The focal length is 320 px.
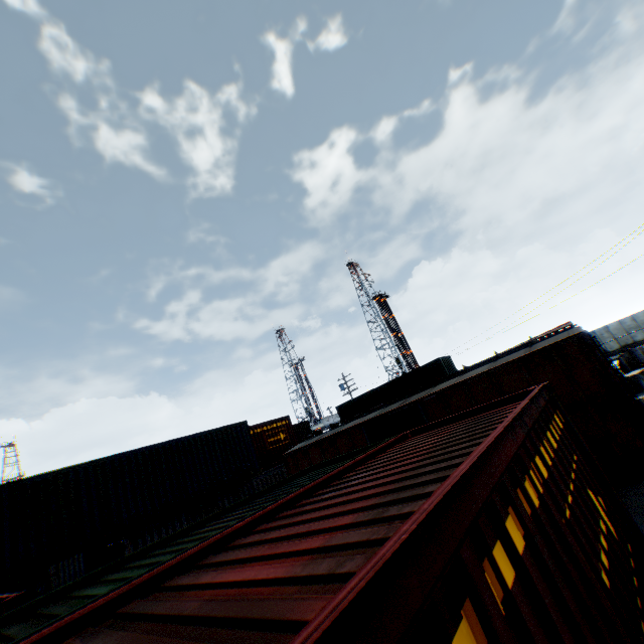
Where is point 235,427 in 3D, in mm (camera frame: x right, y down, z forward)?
(-4755, 5812, 17797)

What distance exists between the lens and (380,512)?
2.05 metres

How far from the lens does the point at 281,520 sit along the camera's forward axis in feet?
10.2

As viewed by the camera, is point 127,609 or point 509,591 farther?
point 127,609

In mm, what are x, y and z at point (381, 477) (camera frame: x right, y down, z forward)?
(609, 1580, 3273)

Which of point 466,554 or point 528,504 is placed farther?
point 528,504

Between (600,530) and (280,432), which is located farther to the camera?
(280,432)

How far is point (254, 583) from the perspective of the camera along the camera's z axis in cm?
176

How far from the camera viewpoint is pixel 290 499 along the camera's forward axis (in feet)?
12.1

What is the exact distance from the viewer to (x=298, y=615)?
3.91ft

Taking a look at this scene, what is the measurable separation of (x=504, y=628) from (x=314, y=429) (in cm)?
7833

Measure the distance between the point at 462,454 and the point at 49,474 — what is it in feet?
48.9

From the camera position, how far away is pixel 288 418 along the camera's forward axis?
24.0 m

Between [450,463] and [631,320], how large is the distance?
153 feet

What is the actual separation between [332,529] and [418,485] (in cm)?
71

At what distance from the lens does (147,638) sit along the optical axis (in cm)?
156

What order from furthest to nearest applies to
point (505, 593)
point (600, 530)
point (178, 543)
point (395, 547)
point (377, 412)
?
point (377, 412) → point (178, 543) → point (600, 530) → point (505, 593) → point (395, 547)

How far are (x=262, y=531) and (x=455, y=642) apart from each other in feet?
7.75

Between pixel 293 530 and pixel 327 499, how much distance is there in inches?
35.0

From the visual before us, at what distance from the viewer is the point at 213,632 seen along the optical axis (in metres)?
1.38

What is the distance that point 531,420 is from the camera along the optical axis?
3229 millimetres

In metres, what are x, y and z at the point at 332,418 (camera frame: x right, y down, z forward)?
(2.38, 21.66, 72.56)

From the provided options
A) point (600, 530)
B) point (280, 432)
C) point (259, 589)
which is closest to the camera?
point (259, 589)
